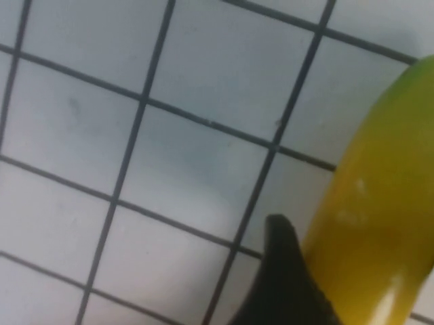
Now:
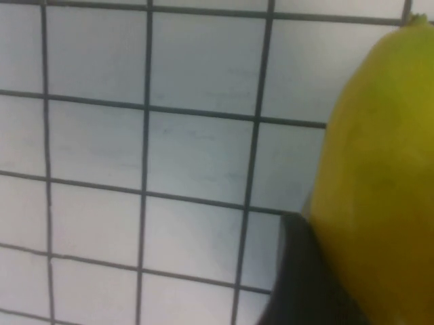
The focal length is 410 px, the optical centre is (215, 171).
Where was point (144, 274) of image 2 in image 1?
out of view
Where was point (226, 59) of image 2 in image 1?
out of view
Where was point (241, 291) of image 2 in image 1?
out of view
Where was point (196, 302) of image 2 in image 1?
out of view
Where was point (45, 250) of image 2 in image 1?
out of view
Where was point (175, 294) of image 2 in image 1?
out of view
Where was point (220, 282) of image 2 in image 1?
out of view
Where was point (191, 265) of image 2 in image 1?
out of view
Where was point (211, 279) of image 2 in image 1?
out of view
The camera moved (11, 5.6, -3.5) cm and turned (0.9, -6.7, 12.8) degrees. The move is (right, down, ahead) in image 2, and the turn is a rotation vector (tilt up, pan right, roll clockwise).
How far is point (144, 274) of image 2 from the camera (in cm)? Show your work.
Same point in image 1: out of view, so can't triangulate
Depth ≈ 20.1 cm
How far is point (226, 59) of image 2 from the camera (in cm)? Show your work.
Same point in image 1: out of view, so can't triangulate
Depth ≈ 16.8 cm
